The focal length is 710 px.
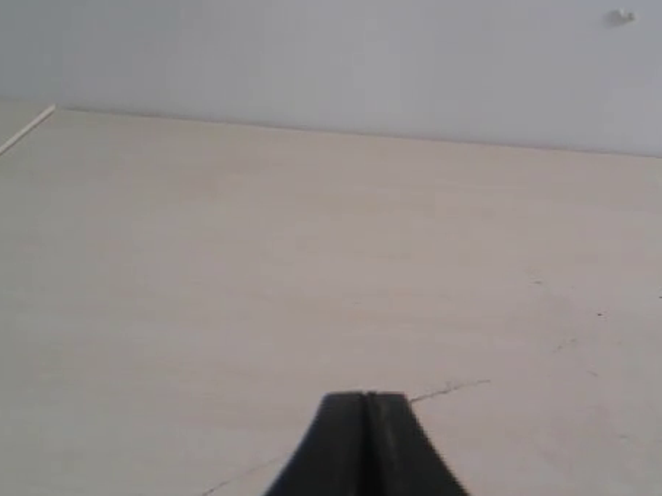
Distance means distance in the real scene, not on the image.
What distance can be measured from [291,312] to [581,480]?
0.19 metres

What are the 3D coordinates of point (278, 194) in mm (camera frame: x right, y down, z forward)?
(-41, -43, 570)

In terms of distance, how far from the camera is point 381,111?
26.80 inches

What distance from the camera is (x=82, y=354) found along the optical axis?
1.339 ft

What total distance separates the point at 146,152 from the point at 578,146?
0.40 metres

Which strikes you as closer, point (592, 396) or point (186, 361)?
point (592, 396)

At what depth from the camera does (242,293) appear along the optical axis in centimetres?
45.7

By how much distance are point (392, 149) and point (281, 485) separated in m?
0.57

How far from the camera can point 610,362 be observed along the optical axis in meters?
0.40

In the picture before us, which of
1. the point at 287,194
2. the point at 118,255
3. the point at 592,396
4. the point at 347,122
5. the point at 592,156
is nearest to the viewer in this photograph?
the point at 592,396

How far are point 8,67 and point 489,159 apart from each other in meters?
0.47

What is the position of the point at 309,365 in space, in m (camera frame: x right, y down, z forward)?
(-0.012, 0.065, 0.397)

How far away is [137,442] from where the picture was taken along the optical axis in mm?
353

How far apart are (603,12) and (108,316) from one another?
466 mm

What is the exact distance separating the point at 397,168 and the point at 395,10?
141mm

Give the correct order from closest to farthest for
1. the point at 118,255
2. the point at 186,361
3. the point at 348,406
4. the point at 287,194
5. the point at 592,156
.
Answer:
the point at 348,406
the point at 186,361
the point at 118,255
the point at 287,194
the point at 592,156

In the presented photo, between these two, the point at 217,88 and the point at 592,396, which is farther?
the point at 217,88

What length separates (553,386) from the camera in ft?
1.25

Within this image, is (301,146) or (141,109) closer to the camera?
(301,146)

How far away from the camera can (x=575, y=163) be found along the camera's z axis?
616mm

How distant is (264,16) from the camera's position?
65.1 centimetres

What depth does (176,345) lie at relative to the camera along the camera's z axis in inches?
16.28

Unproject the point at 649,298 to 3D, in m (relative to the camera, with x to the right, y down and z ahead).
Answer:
(0.202, 0.032, 0.448)
